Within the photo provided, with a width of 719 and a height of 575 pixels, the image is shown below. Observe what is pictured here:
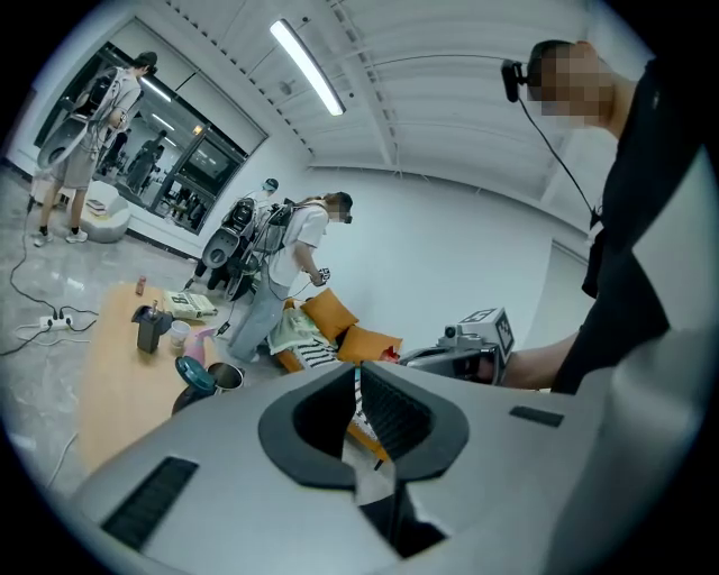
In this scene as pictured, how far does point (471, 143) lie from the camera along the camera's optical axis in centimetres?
129.4

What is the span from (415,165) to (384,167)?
43.2cm

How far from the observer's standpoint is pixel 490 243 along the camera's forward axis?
145.4 centimetres

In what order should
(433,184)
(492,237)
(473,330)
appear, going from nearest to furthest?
(473,330), (492,237), (433,184)

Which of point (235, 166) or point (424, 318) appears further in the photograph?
point (235, 166)

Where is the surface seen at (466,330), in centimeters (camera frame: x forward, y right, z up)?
(22.7, 16.5, -7.3)

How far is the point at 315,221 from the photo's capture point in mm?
1098

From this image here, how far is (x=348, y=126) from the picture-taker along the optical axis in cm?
187.1

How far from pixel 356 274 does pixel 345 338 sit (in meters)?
0.746

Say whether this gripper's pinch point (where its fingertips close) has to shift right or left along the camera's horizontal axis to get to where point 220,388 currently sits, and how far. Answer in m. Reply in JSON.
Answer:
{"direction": "left", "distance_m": 0.325}

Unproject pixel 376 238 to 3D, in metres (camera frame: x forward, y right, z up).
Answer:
(1.976, 0.223, 0.531)

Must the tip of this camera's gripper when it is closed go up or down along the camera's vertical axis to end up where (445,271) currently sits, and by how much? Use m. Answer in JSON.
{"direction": "up", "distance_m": 0.171}

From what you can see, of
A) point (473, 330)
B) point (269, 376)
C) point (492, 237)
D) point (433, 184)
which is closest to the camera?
point (473, 330)

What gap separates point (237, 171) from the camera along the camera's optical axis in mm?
2175

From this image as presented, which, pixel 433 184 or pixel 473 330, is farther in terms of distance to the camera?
pixel 433 184

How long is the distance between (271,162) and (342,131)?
1356 mm

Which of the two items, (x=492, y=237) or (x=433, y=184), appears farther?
(x=433, y=184)

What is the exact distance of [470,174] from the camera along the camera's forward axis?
1.596 m

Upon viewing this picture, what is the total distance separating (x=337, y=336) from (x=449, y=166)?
2397 millimetres

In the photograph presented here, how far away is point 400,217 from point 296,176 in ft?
7.754

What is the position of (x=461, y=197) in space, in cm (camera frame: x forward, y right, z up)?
(168.5, 120.6, 100.9)

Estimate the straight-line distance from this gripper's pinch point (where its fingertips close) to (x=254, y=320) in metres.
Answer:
1.293

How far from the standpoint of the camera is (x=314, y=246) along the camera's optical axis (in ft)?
3.750

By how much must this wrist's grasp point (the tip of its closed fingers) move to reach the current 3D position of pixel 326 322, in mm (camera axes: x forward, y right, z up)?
(1497, -317, -335)

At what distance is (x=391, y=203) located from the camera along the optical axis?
202.8cm

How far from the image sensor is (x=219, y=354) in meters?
1.050

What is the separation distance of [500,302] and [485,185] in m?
1.302
